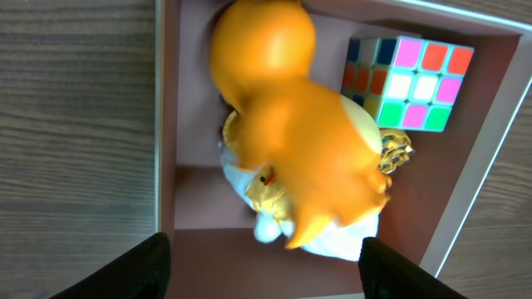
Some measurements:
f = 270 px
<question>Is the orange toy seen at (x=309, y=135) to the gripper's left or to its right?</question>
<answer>Right, I think.</answer>
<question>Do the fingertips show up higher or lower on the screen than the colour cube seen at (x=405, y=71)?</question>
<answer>The fingertips are lower in the camera image.</answer>
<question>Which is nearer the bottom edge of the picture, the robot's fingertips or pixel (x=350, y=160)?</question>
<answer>The robot's fingertips are nearer the bottom of the picture than pixel (x=350, y=160).</answer>
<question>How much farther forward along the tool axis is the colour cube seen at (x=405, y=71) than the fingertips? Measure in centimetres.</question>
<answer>9.9 centimetres or so.</answer>
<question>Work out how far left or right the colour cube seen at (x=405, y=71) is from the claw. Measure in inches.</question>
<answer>Should be 3.4 inches to the right.</answer>
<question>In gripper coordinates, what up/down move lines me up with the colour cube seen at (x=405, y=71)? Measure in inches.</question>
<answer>Move the gripper 1.7 inches up.</answer>
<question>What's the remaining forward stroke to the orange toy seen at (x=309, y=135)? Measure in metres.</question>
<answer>Roughly 0.063 metres.</answer>
